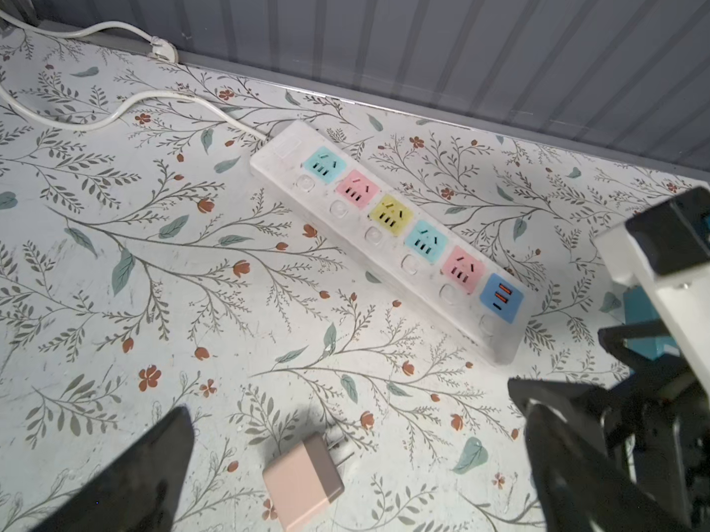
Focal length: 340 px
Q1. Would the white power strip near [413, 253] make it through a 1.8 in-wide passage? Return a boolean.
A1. False

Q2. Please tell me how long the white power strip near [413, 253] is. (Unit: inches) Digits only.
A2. 11.7

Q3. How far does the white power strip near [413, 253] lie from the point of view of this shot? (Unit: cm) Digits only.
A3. 31.6

